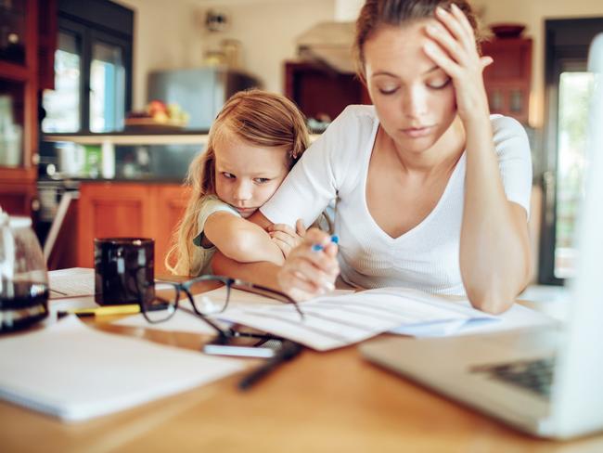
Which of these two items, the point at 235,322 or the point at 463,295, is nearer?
the point at 235,322

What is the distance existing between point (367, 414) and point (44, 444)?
0.23 meters

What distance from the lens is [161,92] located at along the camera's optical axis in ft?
20.2

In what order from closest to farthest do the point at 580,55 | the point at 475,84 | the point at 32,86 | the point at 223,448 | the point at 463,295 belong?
the point at 223,448, the point at 475,84, the point at 463,295, the point at 32,86, the point at 580,55

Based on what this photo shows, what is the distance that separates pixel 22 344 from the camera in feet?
2.03

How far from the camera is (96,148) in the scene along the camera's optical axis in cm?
438

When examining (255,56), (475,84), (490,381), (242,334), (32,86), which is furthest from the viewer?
(255,56)

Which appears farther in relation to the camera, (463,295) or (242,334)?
(463,295)

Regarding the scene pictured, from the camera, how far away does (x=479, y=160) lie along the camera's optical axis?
956mm

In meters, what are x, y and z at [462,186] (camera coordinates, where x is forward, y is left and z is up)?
(1.16, -0.30, 0.08)

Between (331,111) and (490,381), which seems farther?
(331,111)

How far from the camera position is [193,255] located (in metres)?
1.35

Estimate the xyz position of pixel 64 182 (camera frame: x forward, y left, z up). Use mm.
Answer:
(3916, 1507, 280)

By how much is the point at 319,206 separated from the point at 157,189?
2.15 meters

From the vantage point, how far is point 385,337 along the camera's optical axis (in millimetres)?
733

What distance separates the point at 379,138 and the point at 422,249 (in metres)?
0.26

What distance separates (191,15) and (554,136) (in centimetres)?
399

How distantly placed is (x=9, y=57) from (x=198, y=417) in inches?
160

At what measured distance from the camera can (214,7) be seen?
675cm

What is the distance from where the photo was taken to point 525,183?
3.51ft

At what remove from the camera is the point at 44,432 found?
43 cm

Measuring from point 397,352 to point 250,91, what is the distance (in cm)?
101

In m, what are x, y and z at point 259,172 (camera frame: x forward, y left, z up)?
(1.30, 0.09, 0.11)
